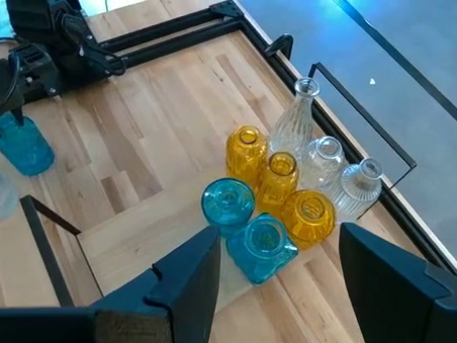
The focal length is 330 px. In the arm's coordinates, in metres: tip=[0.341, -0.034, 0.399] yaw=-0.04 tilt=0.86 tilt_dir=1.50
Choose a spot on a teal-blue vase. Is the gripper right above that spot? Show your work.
Teal-blue vase: pixel (262, 251)
Where the gripper would land: (246, 331)
Error right in the image ≈ 0.011 m
Error up in the image ≈ 0.068 m
Image right, in the arm's axes = (cos(yaw), sin(yaw)) = (cos(-0.04), sin(-0.04)) = (0.999, -0.040)
Image up, in the arm's axes = (-sin(yaw), cos(yaw)) = (0.040, 0.999)
Move = error right * image right + error up * image up = 0.011 * (0.999, -0.040) + 0.068 * (0.040, 0.999) = (0.014, 0.067) m
New position = tip + move = (0.341, -0.034) + (0.014, 0.067) = (0.355, 0.033) m
Distance to move = sqrt(0.014^2 + 0.067^2) = 0.068 m
Lined up (within 0.02 m)? 0.068 >= 0.02, so no
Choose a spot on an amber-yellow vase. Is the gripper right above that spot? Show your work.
Amber-yellow vase: pixel (278, 176)
Where the gripper would land: (246, 331)
Error right in the image ≈ 0.035 m
Error up in the image ≈ 0.171 m
Image right, in the arm's axes = (cos(yaw), sin(yaw)) = (cos(-0.04), sin(-0.04)) = (0.999, -0.040)
Image up, in the arm's axes = (-sin(yaw), cos(yaw)) = (0.040, 0.999)
Move = error right * image right + error up * image up = 0.035 * (0.999, -0.040) + 0.171 * (0.040, 0.999) = (0.042, 0.169) m
New position = tip + move = (0.341, -0.034) + (0.042, 0.169) = (0.383, 0.135) m
Distance to move = sqrt(0.042^2 + 0.169^2) = 0.174 m
Lined up (within 0.02 m)? 0.174 >= 0.02, so no
